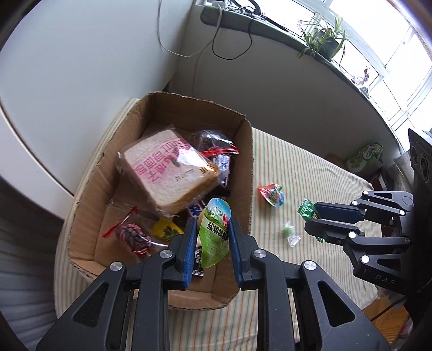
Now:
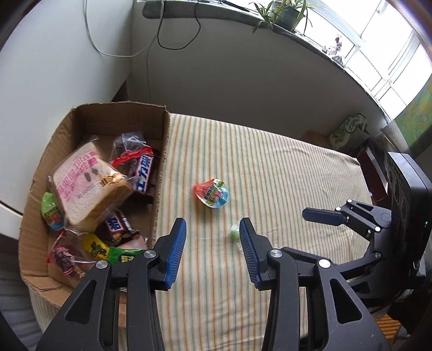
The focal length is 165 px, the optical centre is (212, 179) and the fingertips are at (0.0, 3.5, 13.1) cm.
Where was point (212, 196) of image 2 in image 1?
[275, 197]
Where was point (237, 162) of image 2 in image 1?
[288, 173]
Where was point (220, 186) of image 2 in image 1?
[279, 190]
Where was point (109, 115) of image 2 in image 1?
[186, 109]
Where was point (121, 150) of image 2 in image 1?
[207, 145]
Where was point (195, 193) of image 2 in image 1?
[261, 193]
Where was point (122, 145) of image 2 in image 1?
[210, 141]
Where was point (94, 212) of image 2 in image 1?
[187, 196]
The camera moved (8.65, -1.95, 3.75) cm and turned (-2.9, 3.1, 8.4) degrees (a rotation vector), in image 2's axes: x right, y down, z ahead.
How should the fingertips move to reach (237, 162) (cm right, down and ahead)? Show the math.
In image 1: (288, 173)
Lens distortion: too large to triangulate
Estimated depth ≈ 27.0 cm
Right of the camera = (x − centre x) × depth ÷ focal length = (237 − 212) × 27.0 ÷ 165 = 4.1 cm
Down from the camera = (y − centre y) × depth ÷ focal length = (162 − 179) × 27.0 ÷ 165 = -2.8 cm
From the fingertips = (right, down, depth) − fingertips = (4.1, -2.8, 27.0) − (0.0, 3.5, 13.1) = (4.1, -6.3, 13.9) cm
Between the fingers? no
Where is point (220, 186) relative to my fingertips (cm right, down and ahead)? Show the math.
In image 1: (279, 190)
Lens distortion: too large to triangulate
Estimated depth ≈ 22.3 cm
Right of the camera = (x − centre x) × depth ÷ focal length = (220 − 212) × 22.3 ÷ 165 = 1.1 cm
Down from the camera = (y − centre y) × depth ÷ focal length = (186 − 179) × 22.3 ÷ 165 = 0.9 cm
From the fingertips = (right, down, depth) − fingertips = (1.1, 0.9, 22.3) − (0.0, 3.5, 13.1) = (1.1, -2.6, 9.2) cm
Between the fingers? no
